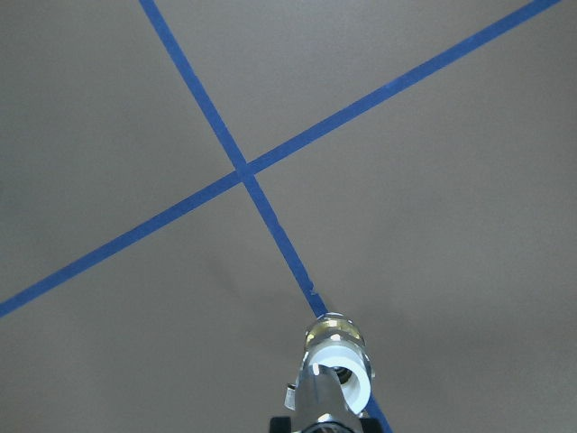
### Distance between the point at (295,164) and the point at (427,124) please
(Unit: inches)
Approx. 4.0 in.

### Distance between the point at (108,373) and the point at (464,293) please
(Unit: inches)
Approx. 10.9 in.

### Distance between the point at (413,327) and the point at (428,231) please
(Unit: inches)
Approx. 2.8 in.

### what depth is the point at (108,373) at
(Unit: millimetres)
Approx. 322 mm.

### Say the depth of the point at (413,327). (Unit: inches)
Approx. 12.0 in.

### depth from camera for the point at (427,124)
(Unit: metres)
Approx. 0.302 m.

